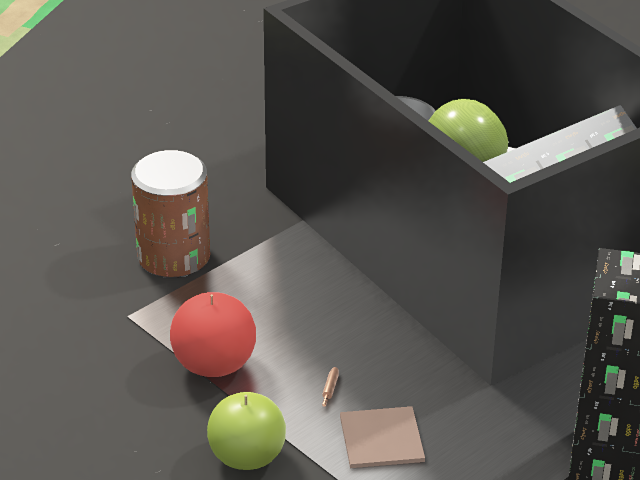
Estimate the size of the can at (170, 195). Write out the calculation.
True size ≈ 12.7 cm
Edges: (167, 150), (176, 277)
Size in the image = √((176 − 167)² + (277 − 150)²) = 127 px
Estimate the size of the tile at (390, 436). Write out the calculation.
True size ≈ 6.6 cm
Edges: (345, 440), (418, 434)
Size in the image = √((418 − 345)² + (440 − 434)²) = 73 px
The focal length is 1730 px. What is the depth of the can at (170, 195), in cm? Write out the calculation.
Distance from the camera = focal length × true size / size in the image = 1730 × 12.7 / 127 = 173.0 cm
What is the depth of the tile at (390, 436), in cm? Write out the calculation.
Distance from the camera = focal length × true size / size in the image = 1730 × 6.6 / 73 = 156.4 cm
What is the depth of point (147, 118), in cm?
196.0
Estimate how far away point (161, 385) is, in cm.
160.6
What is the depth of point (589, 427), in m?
1.464
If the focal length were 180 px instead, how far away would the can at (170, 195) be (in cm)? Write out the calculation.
Distance from the camera = focal length × true size / size in the image = 180 × 12.7 / 127 = 18.0 cm
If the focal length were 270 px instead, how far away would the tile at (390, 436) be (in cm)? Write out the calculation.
Distance from the camera = focal length × true size / size in the image = 270 × 6.6 / 73 = 24.4 cm
